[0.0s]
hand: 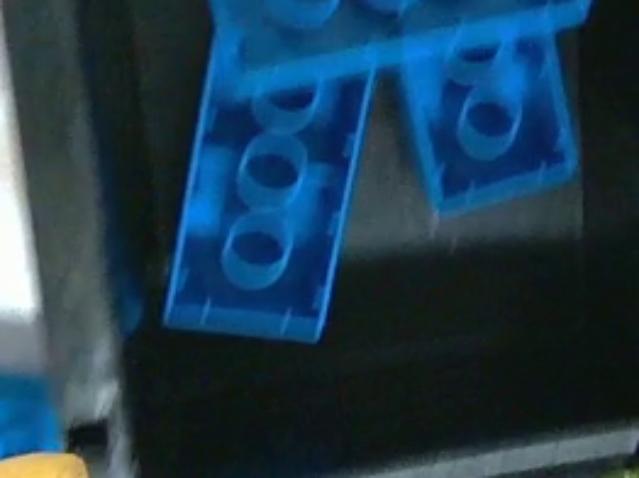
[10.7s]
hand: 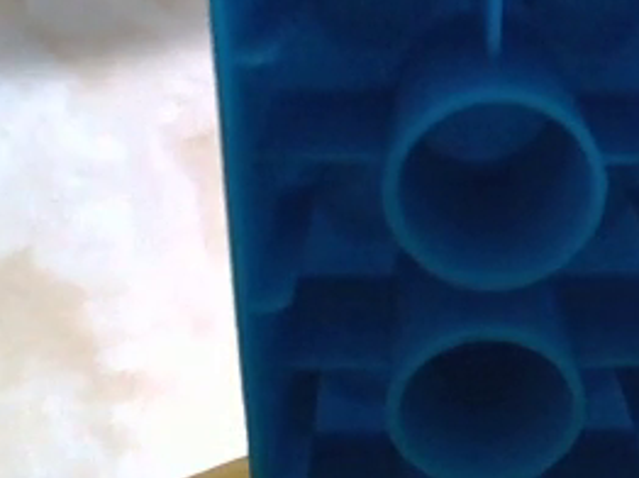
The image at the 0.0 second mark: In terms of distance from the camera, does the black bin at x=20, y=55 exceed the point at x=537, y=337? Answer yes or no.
No.
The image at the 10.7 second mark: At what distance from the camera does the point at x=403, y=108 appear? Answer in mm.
60 mm.
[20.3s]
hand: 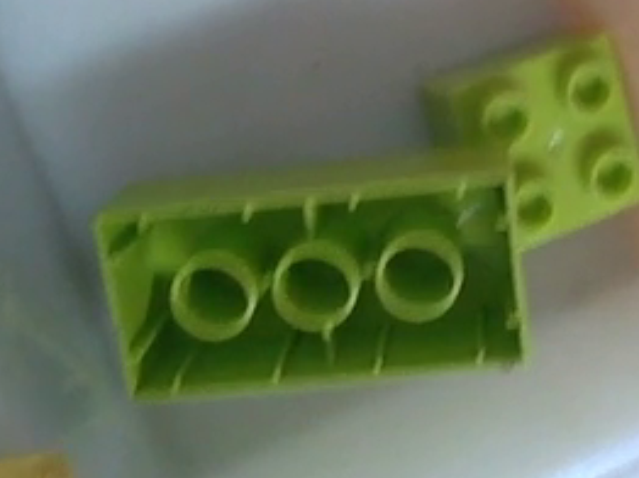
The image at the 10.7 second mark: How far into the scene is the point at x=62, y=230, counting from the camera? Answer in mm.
161 mm.
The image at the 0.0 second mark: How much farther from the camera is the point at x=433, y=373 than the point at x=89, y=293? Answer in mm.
75 mm.
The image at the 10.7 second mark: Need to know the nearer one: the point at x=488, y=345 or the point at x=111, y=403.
The point at x=488, y=345.
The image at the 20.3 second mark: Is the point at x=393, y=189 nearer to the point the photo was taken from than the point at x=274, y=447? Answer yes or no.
Yes.
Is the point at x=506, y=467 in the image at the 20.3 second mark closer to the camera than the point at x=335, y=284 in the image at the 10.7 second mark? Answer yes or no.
No.
